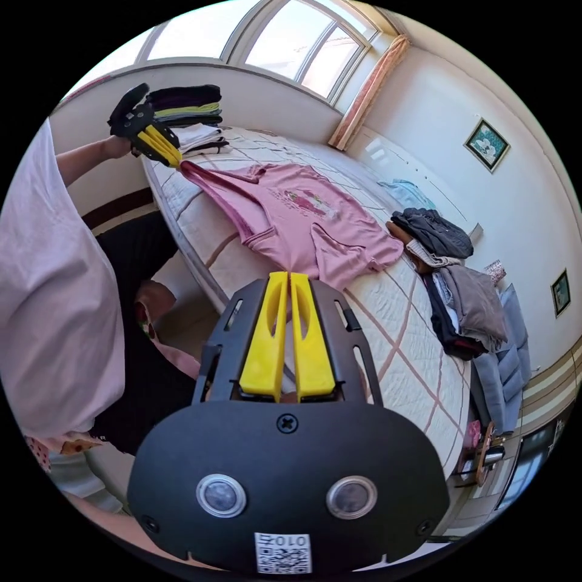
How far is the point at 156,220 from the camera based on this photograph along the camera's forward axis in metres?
0.431

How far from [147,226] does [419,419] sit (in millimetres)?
892

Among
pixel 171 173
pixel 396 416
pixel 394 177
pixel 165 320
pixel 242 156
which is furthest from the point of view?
pixel 394 177

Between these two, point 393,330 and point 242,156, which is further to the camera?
point 242,156

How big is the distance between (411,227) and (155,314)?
3.431 feet

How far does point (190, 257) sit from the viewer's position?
1.241 ft

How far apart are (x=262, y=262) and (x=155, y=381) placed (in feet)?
0.946

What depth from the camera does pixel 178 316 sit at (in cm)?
76.1

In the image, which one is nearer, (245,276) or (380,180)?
(245,276)

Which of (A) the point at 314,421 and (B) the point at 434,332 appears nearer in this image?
(A) the point at 314,421

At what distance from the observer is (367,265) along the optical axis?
0.395m

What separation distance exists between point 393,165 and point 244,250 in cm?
238.5

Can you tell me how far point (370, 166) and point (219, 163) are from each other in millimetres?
2179

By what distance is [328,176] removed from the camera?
0.786 m

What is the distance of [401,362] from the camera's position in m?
0.304

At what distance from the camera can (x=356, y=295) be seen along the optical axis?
0.354m

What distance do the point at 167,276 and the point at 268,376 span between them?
1056 mm

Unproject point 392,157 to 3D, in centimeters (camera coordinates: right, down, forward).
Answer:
(126.3, -173.4, 147.3)

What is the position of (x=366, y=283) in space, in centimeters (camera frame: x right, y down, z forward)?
(18.2, -3.2, 39.0)

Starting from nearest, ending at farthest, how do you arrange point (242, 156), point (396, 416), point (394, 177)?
point (396, 416) → point (242, 156) → point (394, 177)

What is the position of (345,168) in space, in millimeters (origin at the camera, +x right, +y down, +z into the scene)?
(453, -1086, 1159)

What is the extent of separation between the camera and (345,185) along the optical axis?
81.6 cm

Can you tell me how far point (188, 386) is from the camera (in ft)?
0.850
